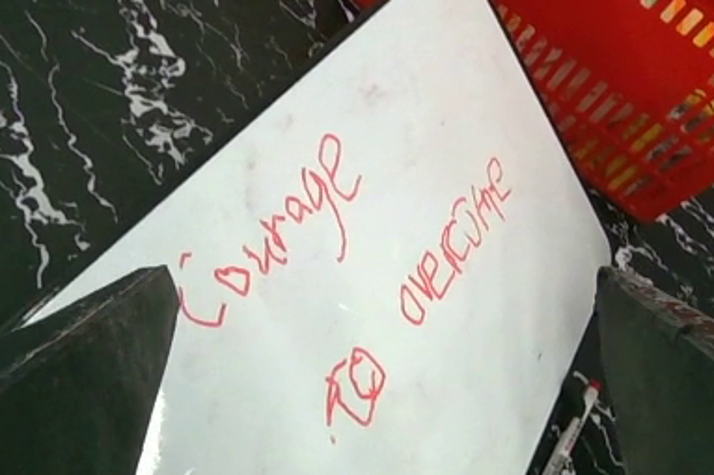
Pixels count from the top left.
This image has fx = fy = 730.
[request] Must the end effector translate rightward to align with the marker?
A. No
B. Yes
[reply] B
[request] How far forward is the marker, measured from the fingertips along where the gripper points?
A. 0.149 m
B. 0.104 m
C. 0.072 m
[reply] B
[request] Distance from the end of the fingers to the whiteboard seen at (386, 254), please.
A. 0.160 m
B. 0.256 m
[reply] B
